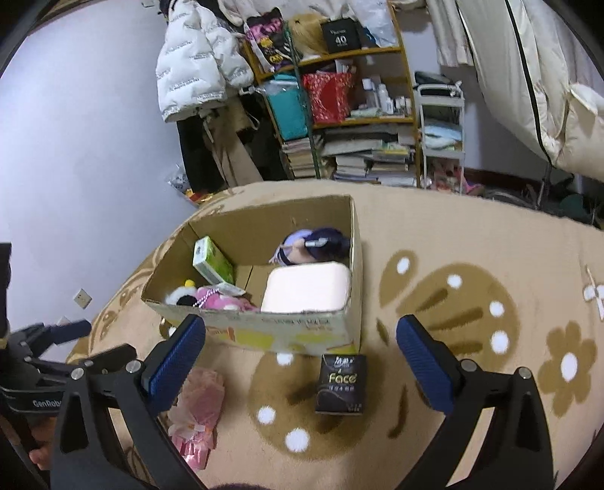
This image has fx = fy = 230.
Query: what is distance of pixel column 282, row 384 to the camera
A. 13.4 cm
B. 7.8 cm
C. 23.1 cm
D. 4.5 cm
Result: C. 23.1 cm
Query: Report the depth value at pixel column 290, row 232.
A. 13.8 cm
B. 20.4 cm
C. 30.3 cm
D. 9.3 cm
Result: C. 30.3 cm
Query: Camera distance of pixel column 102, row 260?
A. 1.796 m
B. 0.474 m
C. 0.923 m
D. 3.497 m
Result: C. 0.923 m
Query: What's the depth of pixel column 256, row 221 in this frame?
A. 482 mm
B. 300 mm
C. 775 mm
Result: B. 300 mm
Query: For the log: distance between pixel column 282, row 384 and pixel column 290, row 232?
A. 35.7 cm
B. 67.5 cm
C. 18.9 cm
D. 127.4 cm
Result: C. 18.9 cm
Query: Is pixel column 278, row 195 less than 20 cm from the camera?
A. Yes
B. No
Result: B. No
